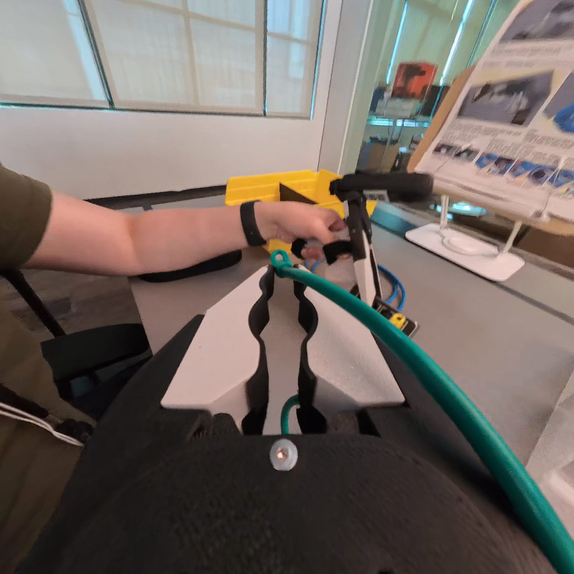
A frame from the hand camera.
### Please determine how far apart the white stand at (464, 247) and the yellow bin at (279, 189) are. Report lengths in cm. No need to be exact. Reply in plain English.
I'd say 47 cm.

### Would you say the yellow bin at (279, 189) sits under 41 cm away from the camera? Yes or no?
No.

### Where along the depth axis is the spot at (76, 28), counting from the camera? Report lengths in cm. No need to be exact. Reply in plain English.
177 cm from the camera.

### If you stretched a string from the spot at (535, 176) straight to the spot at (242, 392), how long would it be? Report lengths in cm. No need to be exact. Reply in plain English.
Around 58 cm, point to point.

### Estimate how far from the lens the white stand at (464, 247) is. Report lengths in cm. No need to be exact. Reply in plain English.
Around 57 cm.

